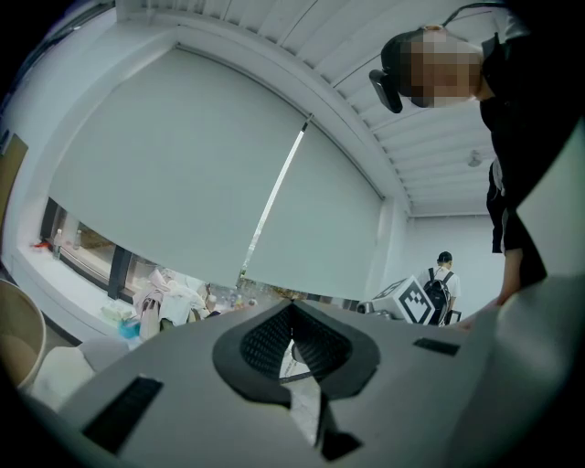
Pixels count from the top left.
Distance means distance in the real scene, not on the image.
<question>Could you work out the distance between pixel [397, 159] and pixel [251, 241]?</question>
<answer>236.3 cm</answer>
<question>Relative to pixel [315, 335], how far back does pixel [252, 176] sit?</question>
<answer>92.7 cm</answer>
<question>What's the z-distance of pixel [295, 277] from the camera?</question>
<answer>118.4 cm</answer>
